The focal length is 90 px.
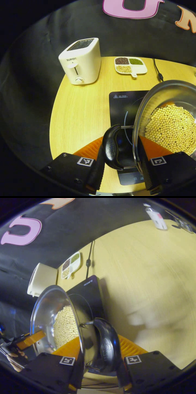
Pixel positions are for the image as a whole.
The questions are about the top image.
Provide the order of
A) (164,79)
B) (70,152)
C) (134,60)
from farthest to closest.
(134,60), (164,79), (70,152)

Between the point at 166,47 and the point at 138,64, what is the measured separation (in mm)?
240

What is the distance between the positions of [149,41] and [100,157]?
0.546 meters

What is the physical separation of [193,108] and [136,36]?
44.3cm

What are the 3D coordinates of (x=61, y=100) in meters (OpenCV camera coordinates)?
(-0.143, 0.010, 0.319)

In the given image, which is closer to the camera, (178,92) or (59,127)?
(178,92)

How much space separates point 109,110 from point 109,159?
193 millimetres

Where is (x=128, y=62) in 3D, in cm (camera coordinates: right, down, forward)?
(14.4, -20.8, 38.5)

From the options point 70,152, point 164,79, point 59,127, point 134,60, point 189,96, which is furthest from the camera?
point 134,60

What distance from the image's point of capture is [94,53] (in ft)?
0.875

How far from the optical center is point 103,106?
0.919 feet

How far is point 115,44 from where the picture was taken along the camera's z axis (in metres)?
0.381

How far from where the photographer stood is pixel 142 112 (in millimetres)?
114

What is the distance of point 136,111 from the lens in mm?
200

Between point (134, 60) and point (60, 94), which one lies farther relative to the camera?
point (134, 60)

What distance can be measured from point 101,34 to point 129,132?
485 millimetres

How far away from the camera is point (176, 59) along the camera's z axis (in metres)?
0.346

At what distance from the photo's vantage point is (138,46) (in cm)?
36.3

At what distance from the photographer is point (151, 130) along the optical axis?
14.4 centimetres

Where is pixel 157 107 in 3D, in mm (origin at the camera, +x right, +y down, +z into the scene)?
(134, 27, 165)

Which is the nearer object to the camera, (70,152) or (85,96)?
(70,152)

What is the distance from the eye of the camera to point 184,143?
97 millimetres

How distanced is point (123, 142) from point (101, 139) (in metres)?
0.077
